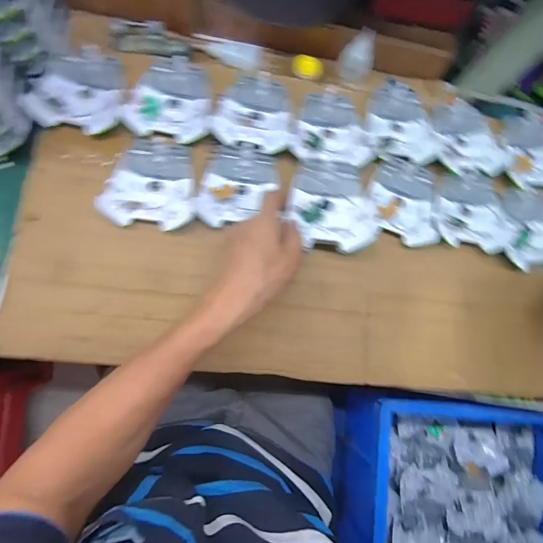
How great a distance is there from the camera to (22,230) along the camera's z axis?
0.419 m

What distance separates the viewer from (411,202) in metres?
0.464

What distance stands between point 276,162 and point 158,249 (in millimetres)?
180

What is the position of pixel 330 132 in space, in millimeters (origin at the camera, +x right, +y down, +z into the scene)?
(78, -186, 475)

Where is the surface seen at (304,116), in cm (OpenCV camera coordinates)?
(4.4, -20.5, 47.2)

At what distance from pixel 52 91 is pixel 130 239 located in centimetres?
20.6

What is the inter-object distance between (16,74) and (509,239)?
0.621m

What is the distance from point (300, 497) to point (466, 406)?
0.247 m

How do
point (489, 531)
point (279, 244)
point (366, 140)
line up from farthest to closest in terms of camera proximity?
1. point (489, 531)
2. point (366, 140)
3. point (279, 244)

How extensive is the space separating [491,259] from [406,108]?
9.19 inches

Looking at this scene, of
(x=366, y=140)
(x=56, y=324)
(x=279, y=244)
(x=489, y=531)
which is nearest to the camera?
(x=279, y=244)

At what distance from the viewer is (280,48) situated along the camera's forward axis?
1.639ft

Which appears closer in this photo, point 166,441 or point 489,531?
point 166,441

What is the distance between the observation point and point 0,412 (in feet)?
2.816

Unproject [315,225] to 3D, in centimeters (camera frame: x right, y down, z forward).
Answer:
(5.2, -5.5, 42.3)

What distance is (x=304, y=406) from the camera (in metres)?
0.554

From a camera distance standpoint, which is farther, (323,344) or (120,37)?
(120,37)

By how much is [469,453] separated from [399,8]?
708mm

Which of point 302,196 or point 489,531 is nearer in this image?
point 302,196

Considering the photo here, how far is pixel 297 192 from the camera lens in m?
0.423

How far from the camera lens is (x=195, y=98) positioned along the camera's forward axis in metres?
0.474

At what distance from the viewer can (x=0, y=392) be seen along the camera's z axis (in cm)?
85.8

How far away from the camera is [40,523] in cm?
27.0
